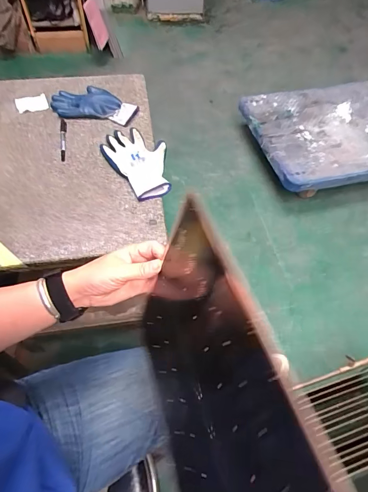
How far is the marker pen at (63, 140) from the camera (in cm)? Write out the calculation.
Opposite edges: (63, 119), (63, 162)
Real span across the line of sight ~ 10.3 cm
Span in pixels = 162 - 119 = 43 px
Focal length ~ 340 px
Distance = focal length * real span / span in pixels = 340 * 10.3 / 43 = 81.4 cm
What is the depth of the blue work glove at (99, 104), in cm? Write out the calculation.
Opposite edges: (50, 98), (138, 110)
Real span across the line of sight ~ 23.3 cm
Span in pixels = sqrt((138 - 50)**2 + (110 - 98)**2) = 89 px
Distance = focal length * real span / span in pixels = 340 * 23.3 / 89 = 89.0 cm
